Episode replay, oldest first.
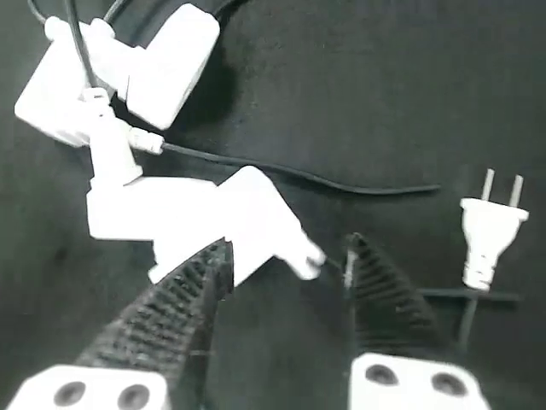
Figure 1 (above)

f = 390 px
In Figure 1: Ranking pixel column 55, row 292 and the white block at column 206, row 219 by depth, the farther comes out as pixel column 55, row 292.
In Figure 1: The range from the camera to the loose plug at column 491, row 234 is 0.17 m.
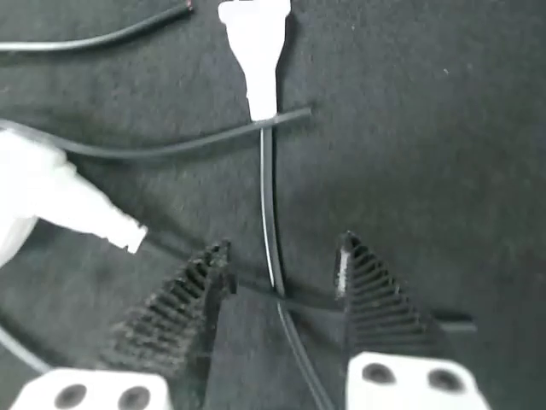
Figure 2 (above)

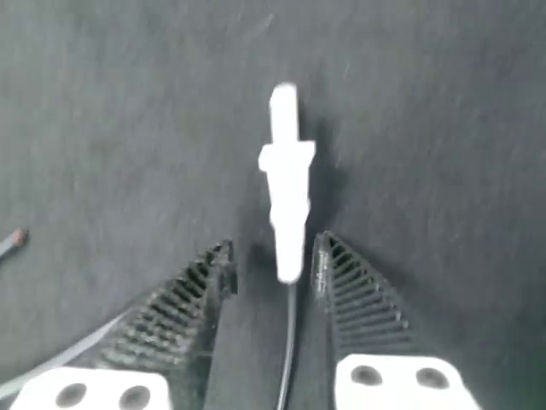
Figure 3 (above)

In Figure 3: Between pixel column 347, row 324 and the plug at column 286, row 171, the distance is 0.05 m.
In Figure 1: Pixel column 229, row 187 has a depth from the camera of 0.16 m.
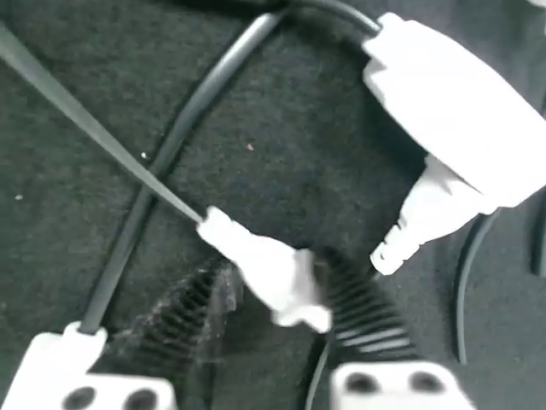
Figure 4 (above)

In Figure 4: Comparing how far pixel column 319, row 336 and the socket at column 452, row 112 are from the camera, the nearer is the socket at column 452, row 112.
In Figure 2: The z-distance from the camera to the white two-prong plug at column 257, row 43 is 0.14 m.
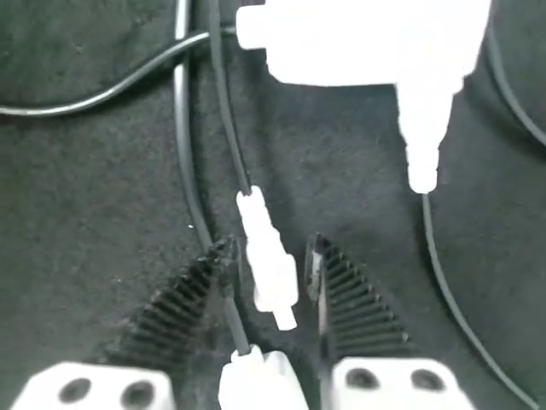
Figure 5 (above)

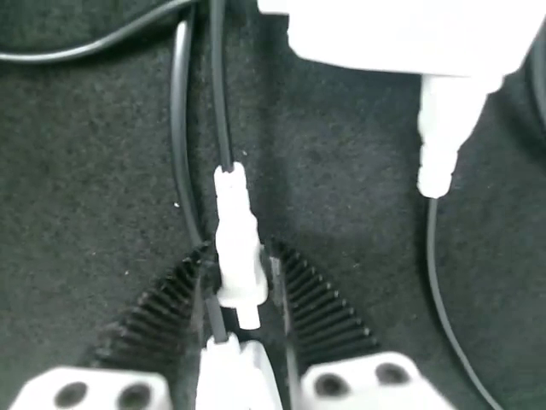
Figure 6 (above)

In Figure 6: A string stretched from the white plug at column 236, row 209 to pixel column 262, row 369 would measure 0.07 m.
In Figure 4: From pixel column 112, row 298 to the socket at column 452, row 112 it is 0.11 m.
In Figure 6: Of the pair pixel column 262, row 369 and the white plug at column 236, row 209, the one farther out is pixel column 262, row 369.
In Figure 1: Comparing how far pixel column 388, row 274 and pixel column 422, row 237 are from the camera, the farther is pixel column 422, row 237.
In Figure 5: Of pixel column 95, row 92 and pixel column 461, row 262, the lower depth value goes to pixel column 95, row 92.
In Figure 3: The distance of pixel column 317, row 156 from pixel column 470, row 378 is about 0.09 m.
